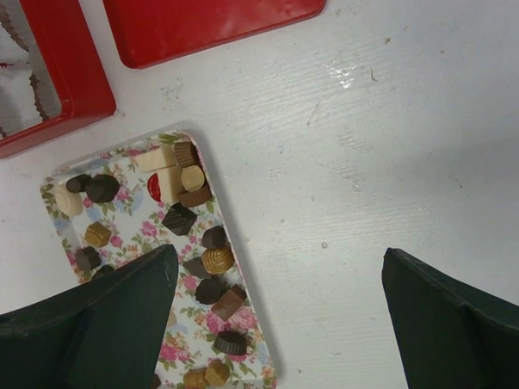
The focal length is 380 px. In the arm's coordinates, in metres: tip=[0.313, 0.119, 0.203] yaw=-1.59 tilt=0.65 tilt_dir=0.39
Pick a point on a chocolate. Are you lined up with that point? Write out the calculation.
Chocolate: pixel (102, 187)
Spot straight below the gripper: (346, 167)
Gap right in the image ≈ -0.252 m
Gap up in the image ≈ -0.032 m
Image right, in the arm's axes = (cos(yaw), sin(yaw)) = (cos(-1.59), sin(-1.59)) = (-0.019, -1.000)
Image up, in the arm's axes = (-sin(yaw), cos(yaw)) = (1.000, -0.019)
Move = gap right × image right + gap up × image up = -0.252 × (-0.019, -1.000) + (-0.032) × (1.000, -0.019) = (-0.027, 0.253) m
Target = tip + move = (0.313, 0.119) + (-0.027, 0.253) = (0.286, 0.372) m
Length of the move = √((-0.027)² + 0.253²) = 0.254 m
Lined up (within 0.02 m)? 0.254 ≥ 0.02, so no
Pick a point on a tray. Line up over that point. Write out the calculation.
Tray: pixel (130, 215)
Spot straight below the gripper: (346, 167)
Gap right in the image ≈ -0.232 m
Gap up in the image ≈ -0.064 m
Image right, in the arm's axes = (cos(yaw), sin(yaw)) = (cos(-1.59), sin(-1.59)) = (-0.019, -1.000)
Image up, in the arm's axes = (-sin(yaw), cos(yaw)) = (1.000, -0.019)
Move = gap right × image right + gap up × image up = -0.232 × (-0.019, -1.000) + (-0.064) × (1.000, -0.019) = (-0.060, 0.233) m
Target = tip + move = (0.313, 0.119) + (-0.060, 0.233) = (0.253, 0.352) m
Length of the move = √((-0.060)² + 0.233²) = 0.241 m
Lined up to begin with (within 0.02 m)? 0.241 ≥ 0.02, so no
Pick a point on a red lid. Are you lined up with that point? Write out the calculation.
Red lid: pixel (163, 29)
Spot straight below the gripper: (346, 167)
Gap right in the image ≈ -0.171 m
Gap up in the image ≈ 0.120 m
Image right, in the arm's axes = (cos(yaw), sin(yaw)) = (cos(-1.59), sin(-1.59)) = (-0.019, -1.000)
Image up, in the arm's axes = (-sin(yaw), cos(yaw)) = (1.000, -0.019)
Move = gap right × image right + gap up × image up = -0.171 × (-0.019, -1.000) + 0.120 × (1.000, -0.019) = (0.123, 0.169) m
Target = tip + move = (0.313, 0.119) + (0.123, 0.169) = (0.436, 0.288) m
Length of the move = √(0.123² + 0.169²) = 0.209 m
Lined up (within 0.02 m)? 0.209 ≥ 0.02, so no
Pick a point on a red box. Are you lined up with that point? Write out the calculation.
Red box: pixel (57, 21)
Spot straight below the gripper: (346, 167)
Gap right in the image ≈ -0.255 m
Gap up in the image ≈ 0.124 m
Image right, in the arm's axes = (cos(yaw), sin(yaw)) = (cos(-1.59), sin(-1.59)) = (-0.019, -1.000)
Image up, in the arm's axes = (-sin(yaw), cos(yaw)) = (1.000, -0.019)
Move = gap right × image right + gap up × image up = -0.255 × (-0.019, -1.000) + 0.124 × (1.000, -0.019) = (0.129, 0.253) m
Target = tip + move = (0.313, 0.119) + (0.129, 0.253) = (0.442, 0.372) m
Length of the move = √(0.129² + 0.253²) = 0.284 m
Lined up (within 0.02 m)? 0.284 ≥ 0.02, so no
